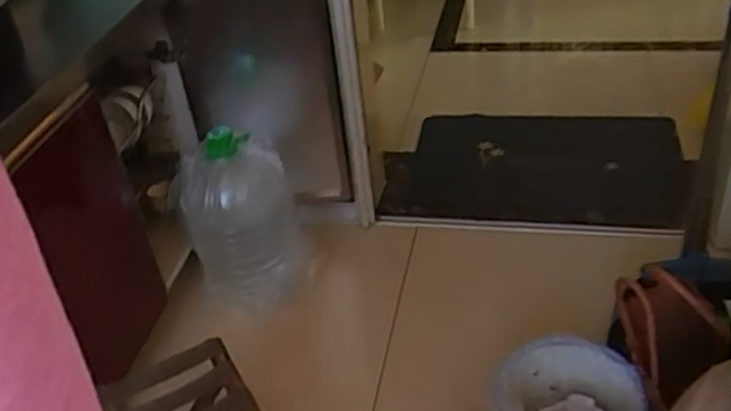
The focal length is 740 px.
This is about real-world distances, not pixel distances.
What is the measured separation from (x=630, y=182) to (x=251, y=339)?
1.11m

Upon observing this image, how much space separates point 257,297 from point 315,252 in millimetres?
246

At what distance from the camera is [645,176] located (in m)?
2.01

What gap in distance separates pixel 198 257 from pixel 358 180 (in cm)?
45.2

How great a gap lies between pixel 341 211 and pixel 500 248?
41.5cm

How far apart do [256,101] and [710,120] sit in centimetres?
114.0

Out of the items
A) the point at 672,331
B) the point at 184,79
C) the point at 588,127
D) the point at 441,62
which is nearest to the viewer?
the point at 672,331

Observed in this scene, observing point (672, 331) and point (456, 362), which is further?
point (456, 362)

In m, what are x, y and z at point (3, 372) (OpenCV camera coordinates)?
(-0.087, 0.040, 0.176)

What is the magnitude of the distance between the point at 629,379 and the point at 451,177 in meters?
0.97

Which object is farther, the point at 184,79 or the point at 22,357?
the point at 184,79

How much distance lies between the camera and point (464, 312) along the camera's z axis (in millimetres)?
1855

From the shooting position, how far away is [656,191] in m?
1.98

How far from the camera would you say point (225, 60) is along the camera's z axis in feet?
5.59

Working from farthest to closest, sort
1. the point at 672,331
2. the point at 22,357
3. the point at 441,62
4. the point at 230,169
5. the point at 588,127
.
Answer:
the point at 441,62 → the point at 588,127 → the point at 230,169 → the point at 672,331 → the point at 22,357

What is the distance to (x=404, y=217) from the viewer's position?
1.92 meters

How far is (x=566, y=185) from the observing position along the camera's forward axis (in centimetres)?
207.4

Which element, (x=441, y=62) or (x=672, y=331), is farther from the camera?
(x=441, y=62)

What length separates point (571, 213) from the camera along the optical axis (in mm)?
2065

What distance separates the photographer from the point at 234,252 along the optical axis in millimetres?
1603

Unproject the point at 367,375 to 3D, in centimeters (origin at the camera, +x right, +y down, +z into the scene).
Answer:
(0.5, 42.5, 184.6)

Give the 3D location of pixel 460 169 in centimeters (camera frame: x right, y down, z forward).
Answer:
(27.3, -10.2, 212.3)

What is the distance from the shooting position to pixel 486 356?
5.972ft
